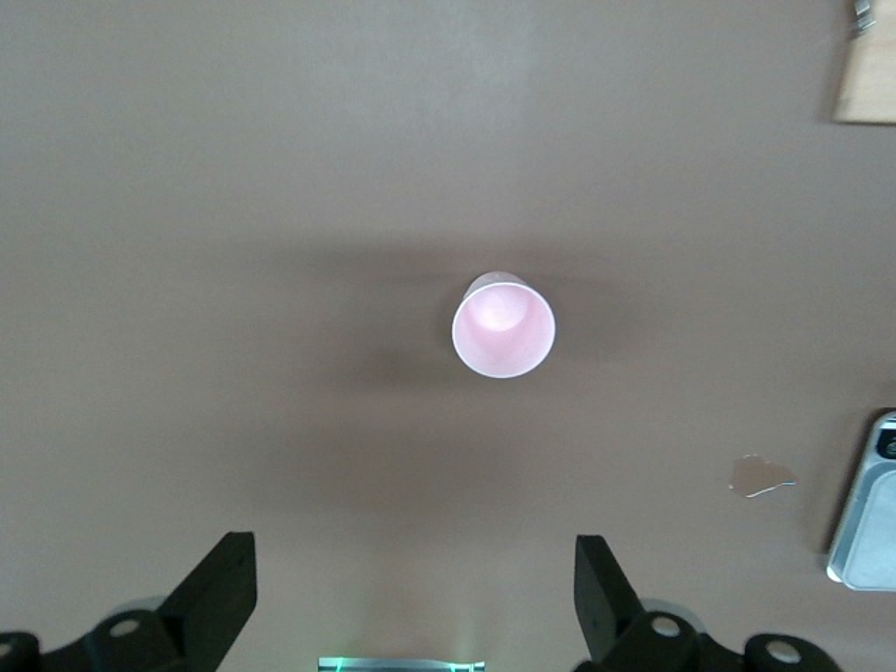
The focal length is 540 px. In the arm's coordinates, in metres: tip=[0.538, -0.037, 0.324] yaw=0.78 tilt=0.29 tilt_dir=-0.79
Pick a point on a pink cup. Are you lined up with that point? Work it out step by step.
Pink cup: pixel (501, 329)
Where the gripper would land: (438, 272)
Gap right in the picture ≈ 0.056 m
Gap up in the picture ≈ -0.051 m
Picture right, in the arm's axes = (cos(yaw), sin(yaw)) = (cos(0.78), sin(0.78)) = (0.711, 0.703)
Picture up, in the arm's axes = (-sin(yaw), cos(yaw)) = (-0.703, 0.711)
Move = gap right × picture right + gap up × picture up = 0.056 × (0.711, 0.703) + (-0.051) × (-0.703, 0.711) = (0.076, 0.003) m
New position = tip + move = (0.538, -0.037) + (0.076, 0.003) = (0.614, -0.034) m
Length of the move = √(0.076² + 0.003²) = 0.076 m
Lined up (within 0.02 m)? 0.076 ≥ 0.02, so no
